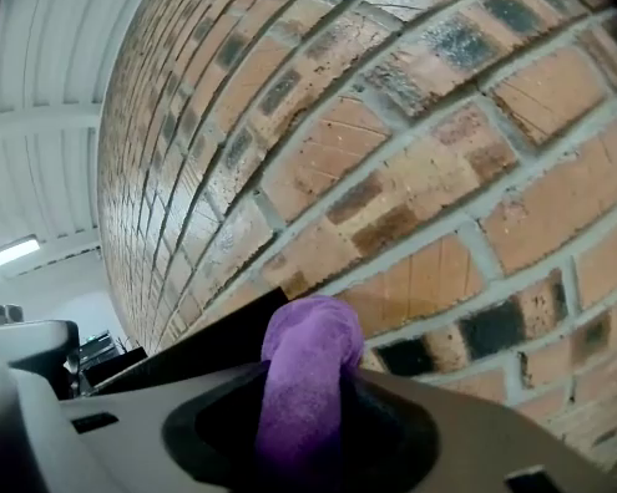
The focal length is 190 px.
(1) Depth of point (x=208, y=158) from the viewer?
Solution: Approx. 20.1 cm.
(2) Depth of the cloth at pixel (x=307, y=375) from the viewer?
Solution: Approx. 8.0 cm.
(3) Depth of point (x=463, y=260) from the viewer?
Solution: Approx. 10.4 cm.
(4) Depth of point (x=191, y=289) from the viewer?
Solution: Approx. 29.7 cm.
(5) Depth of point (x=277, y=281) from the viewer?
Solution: Approx. 18.6 cm.
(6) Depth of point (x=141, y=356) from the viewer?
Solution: Approx. 66.7 cm.
